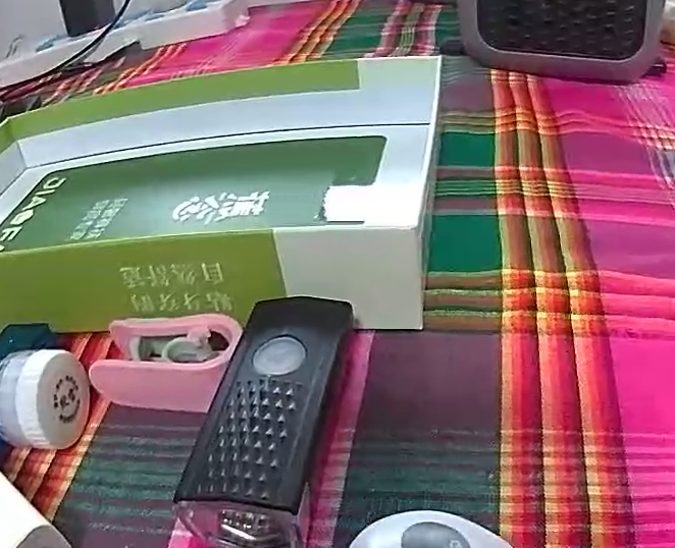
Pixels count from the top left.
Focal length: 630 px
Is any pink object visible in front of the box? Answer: Yes, a pink clip-like object is visible in front of the box.
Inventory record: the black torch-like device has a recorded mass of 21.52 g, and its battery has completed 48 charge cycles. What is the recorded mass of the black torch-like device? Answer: The recorded mass of the device is 21.52 g.
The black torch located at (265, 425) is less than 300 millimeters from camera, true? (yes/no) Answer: yes
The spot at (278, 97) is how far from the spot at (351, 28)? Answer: 218 millimeters
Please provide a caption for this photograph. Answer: An open green and white box and several small items rest on a brightly coloured striped cloth.
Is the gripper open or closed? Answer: It cannot be determined whether the gripper is open or closed, as its jaws are not clearly visible.
